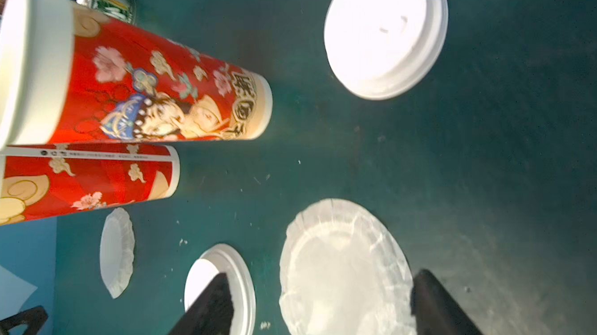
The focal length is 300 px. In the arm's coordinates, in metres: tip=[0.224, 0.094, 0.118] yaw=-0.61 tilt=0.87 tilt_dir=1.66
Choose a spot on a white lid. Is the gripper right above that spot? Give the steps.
White lid: pixel (387, 13)
Going straight down, the gripper lands at: (429, 239)
Gap right in the picture ~ -0.015 m
Gap up in the picture ~ 0.136 m
Picture right, in the arm's axes = (cos(yaw), sin(yaw)) = (cos(-0.61), sin(-0.61)) = (0.820, -0.573)
Picture up, in the arm's axes = (-sin(yaw), cos(yaw)) = (0.573, 0.820)
Move = gap right * picture right + gap up * picture up = -0.015 * (0.820, -0.573) + 0.136 * (0.573, 0.820) = (0.066, 0.120) m
Target = tip + move = (0.224, 0.094) + (0.066, 0.120) = (0.290, 0.214) m
Length of the move = sqrt(0.066**2 + 0.120**2) = 0.137 m
Lined up (within 0.02 m)? 0.137 >= 0.02, so no
